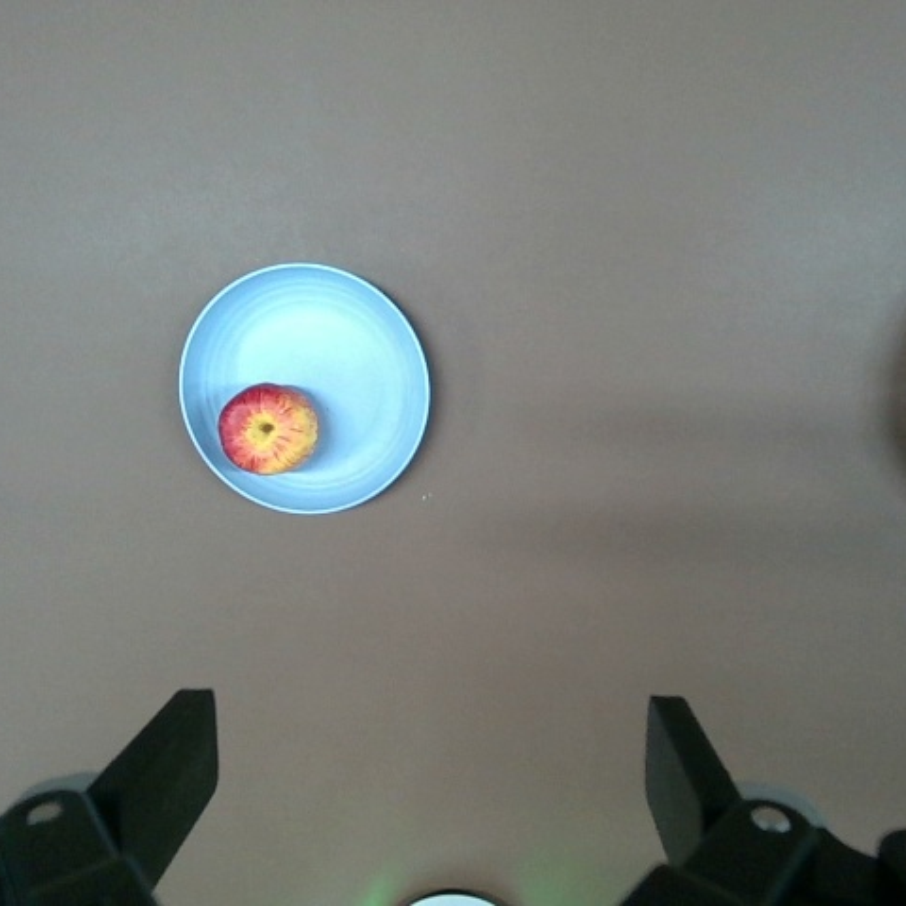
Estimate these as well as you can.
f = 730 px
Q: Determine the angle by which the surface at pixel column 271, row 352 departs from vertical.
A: 89°.
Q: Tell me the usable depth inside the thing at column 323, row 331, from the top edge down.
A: 2.0 cm.
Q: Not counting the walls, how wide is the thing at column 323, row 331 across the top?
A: 18.7 cm.
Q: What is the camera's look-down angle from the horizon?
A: 79°.
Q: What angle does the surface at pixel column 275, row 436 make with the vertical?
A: 83°.
